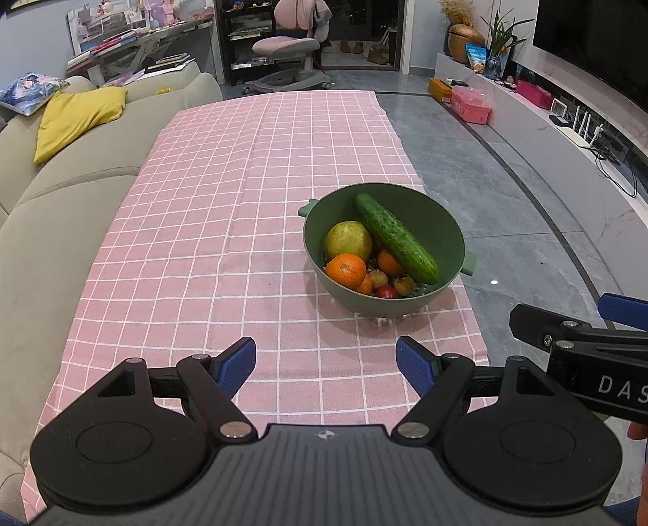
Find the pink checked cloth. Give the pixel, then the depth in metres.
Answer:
(226, 226), 0.479 metres

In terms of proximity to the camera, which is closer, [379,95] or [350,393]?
[350,393]

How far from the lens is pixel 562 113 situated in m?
1.192

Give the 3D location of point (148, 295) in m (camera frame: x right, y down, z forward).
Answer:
(-0.267, 0.035, 0.398)

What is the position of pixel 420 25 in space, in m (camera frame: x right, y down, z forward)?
(0.862, -2.280, 2.012)

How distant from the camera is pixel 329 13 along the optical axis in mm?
1570

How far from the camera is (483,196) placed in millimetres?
1200

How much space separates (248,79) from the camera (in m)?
2.217

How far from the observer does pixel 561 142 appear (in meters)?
1.104

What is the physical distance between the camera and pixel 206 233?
0.472 metres

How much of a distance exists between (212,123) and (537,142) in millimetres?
1636

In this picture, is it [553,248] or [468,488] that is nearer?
[468,488]

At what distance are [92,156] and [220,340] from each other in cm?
84.5

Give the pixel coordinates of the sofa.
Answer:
[53, 226]

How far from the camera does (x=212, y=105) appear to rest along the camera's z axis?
0.871m

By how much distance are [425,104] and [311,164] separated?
1797 mm

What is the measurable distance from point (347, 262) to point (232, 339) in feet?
0.558

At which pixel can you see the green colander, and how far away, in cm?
(445, 226), 38.3 cm

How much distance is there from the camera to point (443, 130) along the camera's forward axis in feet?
5.274

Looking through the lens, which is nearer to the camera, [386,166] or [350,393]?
[350,393]
